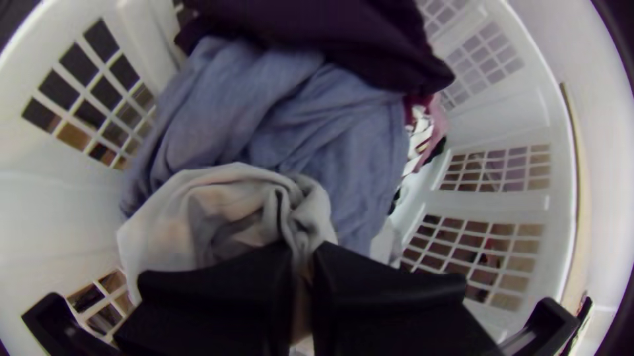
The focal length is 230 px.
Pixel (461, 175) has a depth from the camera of 30.7cm.
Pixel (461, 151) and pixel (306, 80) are 34.9cm apart.
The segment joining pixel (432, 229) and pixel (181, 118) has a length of 33.5cm.
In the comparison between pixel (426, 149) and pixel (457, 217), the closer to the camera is pixel (426, 149).
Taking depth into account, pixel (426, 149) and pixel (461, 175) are 15.1cm apart.
